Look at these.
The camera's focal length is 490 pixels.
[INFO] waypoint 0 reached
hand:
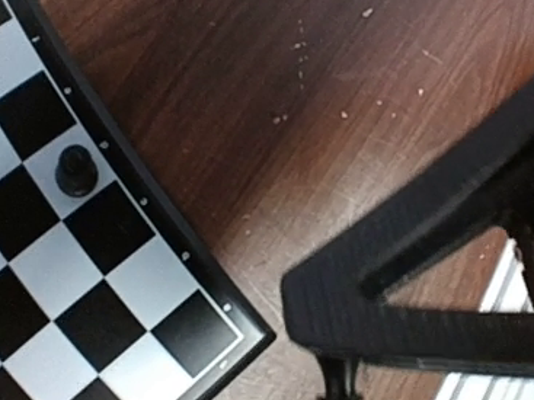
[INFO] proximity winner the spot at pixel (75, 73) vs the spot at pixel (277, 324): The spot at pixel (75, 73)
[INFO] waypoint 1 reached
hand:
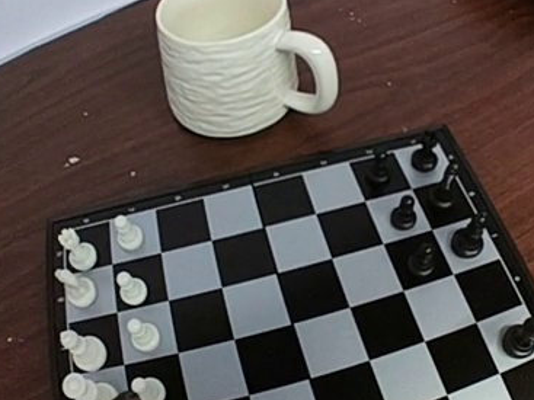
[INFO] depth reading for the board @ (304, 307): 26.2cm
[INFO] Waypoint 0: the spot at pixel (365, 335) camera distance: 8.3cm
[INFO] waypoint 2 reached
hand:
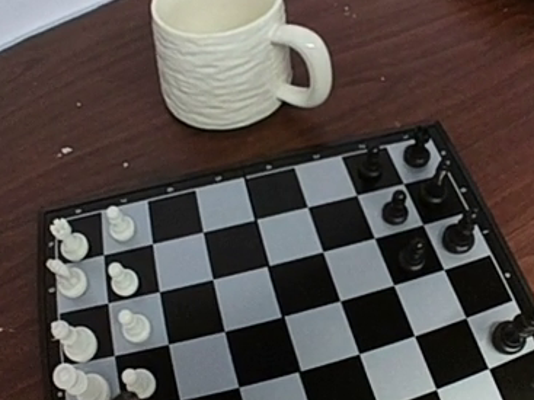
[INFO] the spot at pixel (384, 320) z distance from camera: 25.3cm
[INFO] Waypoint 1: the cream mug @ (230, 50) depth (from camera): 29.3cm
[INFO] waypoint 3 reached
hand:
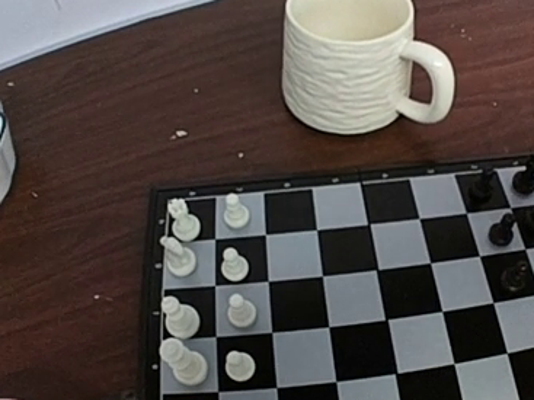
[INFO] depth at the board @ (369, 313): 26.5cm
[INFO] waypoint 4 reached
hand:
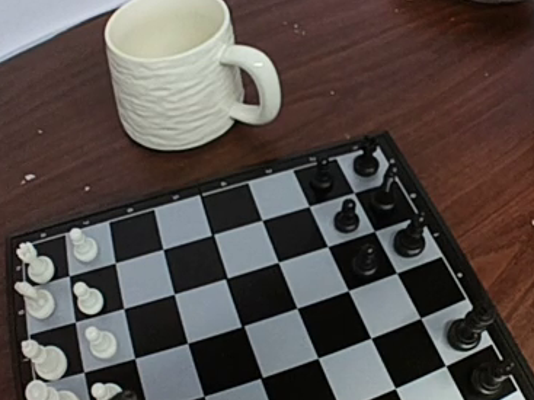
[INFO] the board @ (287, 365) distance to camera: 25.4cm
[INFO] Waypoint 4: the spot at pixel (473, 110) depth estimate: 38.0cm
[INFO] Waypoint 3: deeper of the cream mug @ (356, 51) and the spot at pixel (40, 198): The spot at pixel (40, 198)
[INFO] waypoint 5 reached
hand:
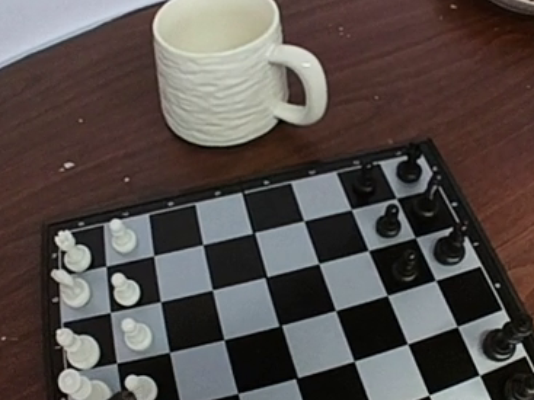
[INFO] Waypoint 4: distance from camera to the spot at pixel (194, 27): 35.3cm
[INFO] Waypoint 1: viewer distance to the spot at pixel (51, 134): 37.7cm
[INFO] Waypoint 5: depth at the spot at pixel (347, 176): 32.5cm
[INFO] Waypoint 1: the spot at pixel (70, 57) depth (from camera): 43.2cm
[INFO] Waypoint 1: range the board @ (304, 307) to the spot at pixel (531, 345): 12.5cm
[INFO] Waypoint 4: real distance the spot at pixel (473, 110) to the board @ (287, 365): 26.5cm
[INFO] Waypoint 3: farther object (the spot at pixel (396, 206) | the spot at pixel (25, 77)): The spot at pixel (25, 77)
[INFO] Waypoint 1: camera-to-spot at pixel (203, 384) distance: 24.3cm
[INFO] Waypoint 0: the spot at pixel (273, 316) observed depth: 25.6cm
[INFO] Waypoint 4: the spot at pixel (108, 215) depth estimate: 31.6cm
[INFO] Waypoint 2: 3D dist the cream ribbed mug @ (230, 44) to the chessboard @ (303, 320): 17.0cm
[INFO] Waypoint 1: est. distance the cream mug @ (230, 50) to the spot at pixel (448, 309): 20.0cm
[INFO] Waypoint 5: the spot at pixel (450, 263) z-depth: 27.8cm
